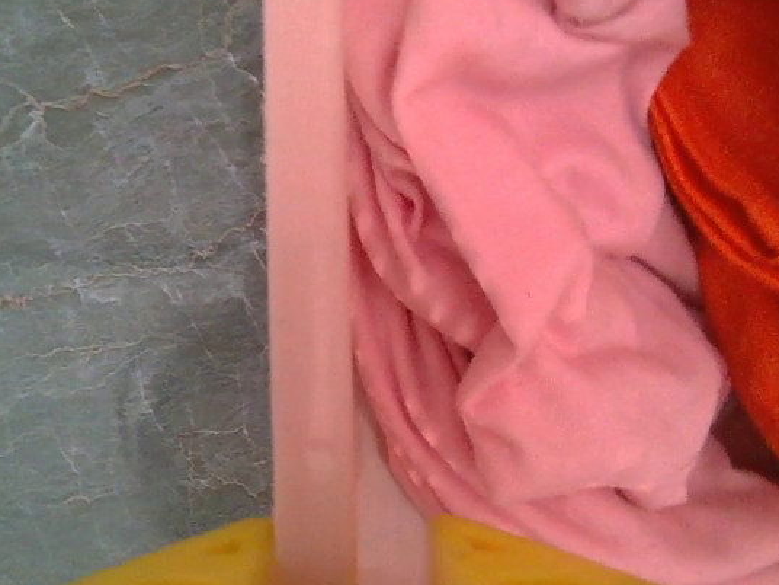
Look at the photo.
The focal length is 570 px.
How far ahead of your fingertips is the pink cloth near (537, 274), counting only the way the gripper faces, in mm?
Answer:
Still 32mm.
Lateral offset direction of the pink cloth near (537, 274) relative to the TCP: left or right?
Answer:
Right, that's it.
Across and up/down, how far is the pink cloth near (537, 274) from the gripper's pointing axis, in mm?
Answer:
Move the gripper 34mm to the right and 35mm up.
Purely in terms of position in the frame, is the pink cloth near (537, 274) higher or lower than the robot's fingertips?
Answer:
In the frame, the pink cloth near (537, 274) appears higher than the robot's fingertips.
